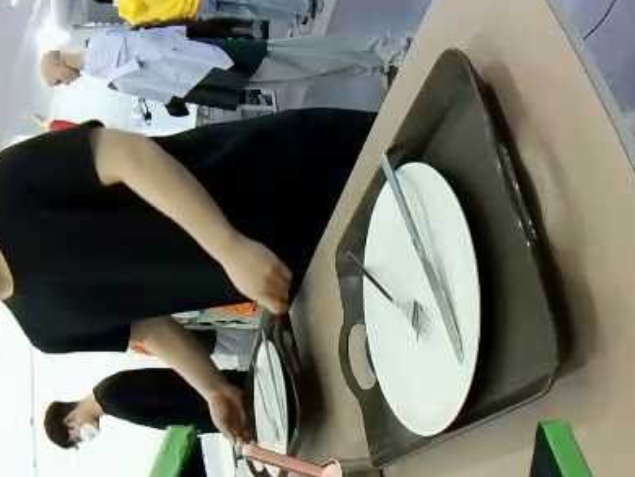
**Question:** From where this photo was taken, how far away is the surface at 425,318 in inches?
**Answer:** 21.7

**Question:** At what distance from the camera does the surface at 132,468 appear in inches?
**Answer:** 161.2

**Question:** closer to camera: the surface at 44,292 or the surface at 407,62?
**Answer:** surface at 407,62

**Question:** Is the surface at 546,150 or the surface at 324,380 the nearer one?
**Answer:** surface at 546,150

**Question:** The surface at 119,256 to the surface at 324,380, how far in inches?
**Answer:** 16.0

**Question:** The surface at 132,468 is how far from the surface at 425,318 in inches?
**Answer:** 164.8

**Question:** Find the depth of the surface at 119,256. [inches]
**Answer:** 38.7

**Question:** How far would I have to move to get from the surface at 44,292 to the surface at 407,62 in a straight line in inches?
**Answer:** 30.0

